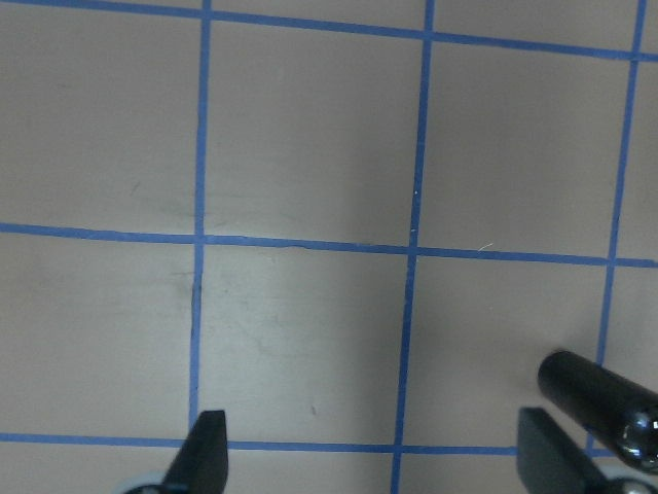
Give me the range from the camera to the spot at (x=391, y=20). I need it in inches. A rough figure will do.
20 inches.
Is the spot at (x=401, y=383) out past 50 inches from the camera? Answer yes or no.
no
Tell me the distance between the spot at (x=638, y=302) and the spot at (x=391, y=20). I need it in inches. A rough figure will do.
roughly 17 inches
What's the z-distance of the spot at (x=638, y=302) from the camera, in inches? A rough figure will do.
Estimated at 23 inches.
The spot at (x=50, y=463) is how far from the camera, in inches? A rough figure will do.
I'd estimate 21 inches.
If I'm looking through this camera, how far away is the spot at (x=319, y=239), in inches? A rough figure will do.
I'd say 21 inches.
From this vantage point, how far off is the spot at (x=209, y=213), in inches? A rough figure will do.
Depth: 21 inches.
